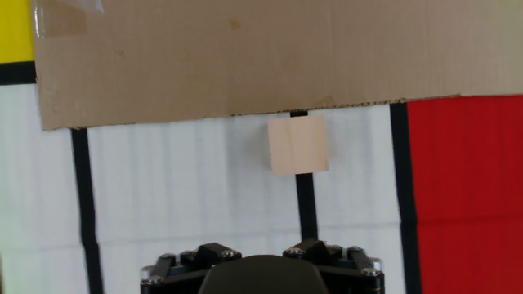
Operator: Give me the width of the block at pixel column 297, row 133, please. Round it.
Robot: It measures about 6 centimetres.
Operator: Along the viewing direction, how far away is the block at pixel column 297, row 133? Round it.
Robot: Close to 39 centimetres.
